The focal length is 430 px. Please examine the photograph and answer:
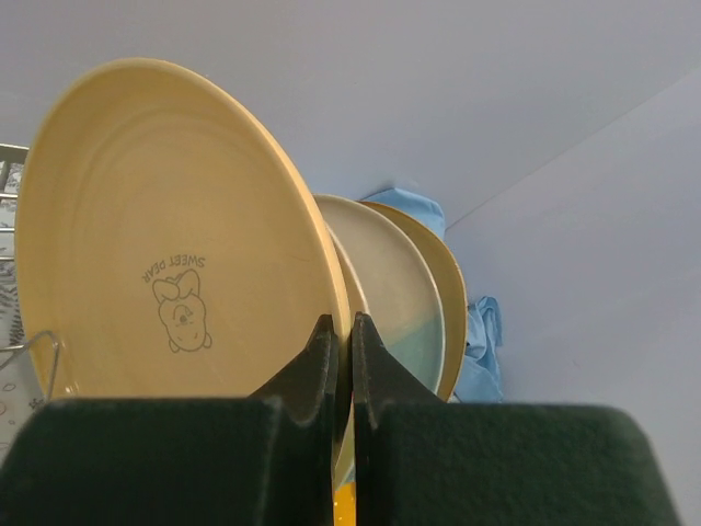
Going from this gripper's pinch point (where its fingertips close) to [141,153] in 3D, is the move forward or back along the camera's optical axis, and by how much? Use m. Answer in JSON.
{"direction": "forward", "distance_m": 0.031}

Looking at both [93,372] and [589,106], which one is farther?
[589,106]

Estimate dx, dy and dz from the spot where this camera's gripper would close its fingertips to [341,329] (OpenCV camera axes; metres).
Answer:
(-0.001, -0.002, -0.027)

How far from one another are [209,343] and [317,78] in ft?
1.02

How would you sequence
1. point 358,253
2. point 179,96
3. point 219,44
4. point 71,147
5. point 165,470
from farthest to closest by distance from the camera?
point 219,44 > point 358,253 > point 71,147 > point 179,96 > point 165,470

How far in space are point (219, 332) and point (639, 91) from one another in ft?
2.25

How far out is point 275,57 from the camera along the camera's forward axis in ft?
1.23

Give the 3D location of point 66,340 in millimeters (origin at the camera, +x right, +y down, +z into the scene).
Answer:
(-146, 37, 218)

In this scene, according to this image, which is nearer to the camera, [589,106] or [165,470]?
[165,470]

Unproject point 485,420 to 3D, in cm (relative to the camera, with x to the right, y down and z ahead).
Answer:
(1.0, 1.2, 3.3)

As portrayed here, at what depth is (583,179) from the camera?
2.182ft

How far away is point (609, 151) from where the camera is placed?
0.65 m

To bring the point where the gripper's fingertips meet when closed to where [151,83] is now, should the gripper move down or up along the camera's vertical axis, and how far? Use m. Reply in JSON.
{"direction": "up", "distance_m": 0.086}

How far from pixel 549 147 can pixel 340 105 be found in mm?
386

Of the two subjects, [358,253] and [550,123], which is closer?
[358,253]

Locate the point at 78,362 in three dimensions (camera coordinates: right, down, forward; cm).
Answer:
(-13.9, 4.8, 21.8)

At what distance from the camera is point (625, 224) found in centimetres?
62.2

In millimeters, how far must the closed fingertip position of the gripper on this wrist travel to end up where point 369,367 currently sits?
55

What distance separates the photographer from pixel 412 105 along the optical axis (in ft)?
1.61

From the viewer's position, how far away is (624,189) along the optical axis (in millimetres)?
628

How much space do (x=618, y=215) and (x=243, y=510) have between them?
2.389 feet

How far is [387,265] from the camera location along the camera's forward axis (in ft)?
0.93

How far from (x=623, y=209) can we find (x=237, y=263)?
0.64 m

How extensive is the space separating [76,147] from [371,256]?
17.4 centimetres

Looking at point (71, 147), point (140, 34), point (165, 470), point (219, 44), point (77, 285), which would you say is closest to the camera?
point (165, 470)

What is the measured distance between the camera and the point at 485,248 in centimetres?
75.3

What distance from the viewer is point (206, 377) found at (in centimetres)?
18.9
